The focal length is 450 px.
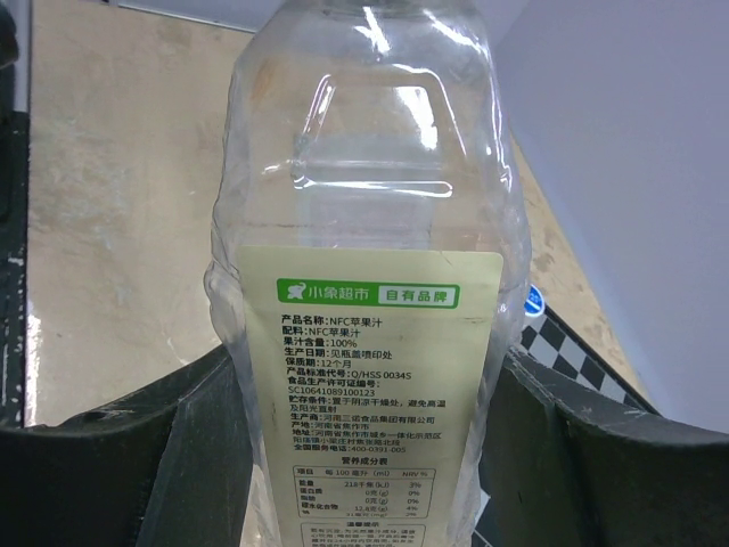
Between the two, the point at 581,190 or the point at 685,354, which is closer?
the point at 685,354

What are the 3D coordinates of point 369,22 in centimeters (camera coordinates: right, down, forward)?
(-0.1, -6.5, 11.2)

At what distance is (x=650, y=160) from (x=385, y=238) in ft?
2.268

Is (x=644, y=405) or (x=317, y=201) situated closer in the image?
(x=317, y=201)

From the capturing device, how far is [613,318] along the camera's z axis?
674 millimetres

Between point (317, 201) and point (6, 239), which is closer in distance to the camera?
point (317, 201)

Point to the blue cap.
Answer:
[534, 300]

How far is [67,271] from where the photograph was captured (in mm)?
389

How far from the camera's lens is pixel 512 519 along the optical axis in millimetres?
99

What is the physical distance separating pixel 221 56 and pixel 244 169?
59.6cm

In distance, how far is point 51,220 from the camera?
0.404 meters

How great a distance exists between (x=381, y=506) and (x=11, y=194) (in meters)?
0.449

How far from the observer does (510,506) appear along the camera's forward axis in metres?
0.100

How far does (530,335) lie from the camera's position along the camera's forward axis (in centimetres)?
55.8

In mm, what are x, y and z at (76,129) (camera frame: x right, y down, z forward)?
(-307, -156, 458)

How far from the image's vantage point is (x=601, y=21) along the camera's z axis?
26.88 inches

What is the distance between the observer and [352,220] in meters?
0.090

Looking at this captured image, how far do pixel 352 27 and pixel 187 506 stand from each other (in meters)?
0.112

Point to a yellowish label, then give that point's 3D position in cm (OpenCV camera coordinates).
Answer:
(376,376), at (0.1, 2.2, 10.1)
